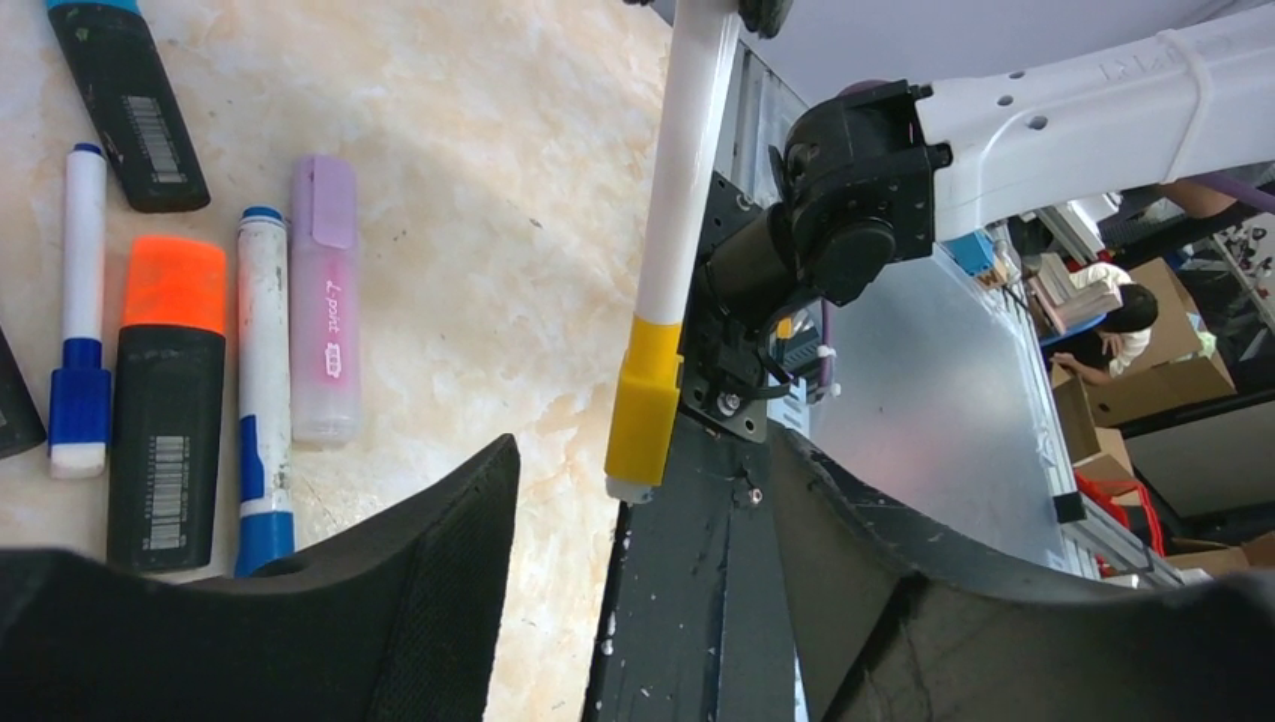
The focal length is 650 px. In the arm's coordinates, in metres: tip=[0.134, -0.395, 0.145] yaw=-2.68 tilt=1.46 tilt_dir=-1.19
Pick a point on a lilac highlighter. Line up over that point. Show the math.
Lilac highlighter: at (325, 384)
Going straight down, the gripper lands at: (426, 566)
Gap right in the image ≈ -0.053 m
Gap up in the image ≈ 0.051 m
Image right, in the arm's axes = (cos(yaw), sin(yaw)) = (cos(-2.68), sin(-2.68)) = (-0.895, -0.445)
Image up, in the arm's axes = (-sin(yaw), cos(yaw)) = (0.445, -0.895)
Move = gap right × image right + gap up × image up = -0.053 × (-0.895, -0.445) + 0.051 × (0.445, -0.895) = (0.070, -0.022) m
Target = tip + move = (0.134, -0.395) + (0.070, -0.022) = (0.204, -0.417) m
Length of the move = √(0.070² + (-0.022)²) = 0.073 m
Lined up before moving (within 0.02 m)? 0.073 ≥ 0.02, so no
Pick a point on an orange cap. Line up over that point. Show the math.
Orange cap: at (175, 289)
Going straight down, the gripper lands at: (426, 566)
Gap right in the image ≈ -0.104 m
Gap up in the image ≈ 0.064 m
Image right, in the arm's axes = (cos(yaw), sin(yaw)) = (cos(-2.68), sin(-2.68)) = (-0.895, -0.445)
Image up, in the arm's axes = (-sin(yaw), cos(yaw)) = (0.445, -0.895)
Move = gap right × image right + gap up × image up = -0.104 × (-0.895, -0.445) + 0.064 × (0.445, -0.895) = (0.122, -0.011) m
Target = tip + move = (0.134, -0.395) + (0.122, -0.011) = (0.256, -0.406) m
Length of the move = √(0.122² + (-0.011)²) = 0.122 m
Lined up before moving (within 0.02 m)? 0.122 ≥ 0.02, so no
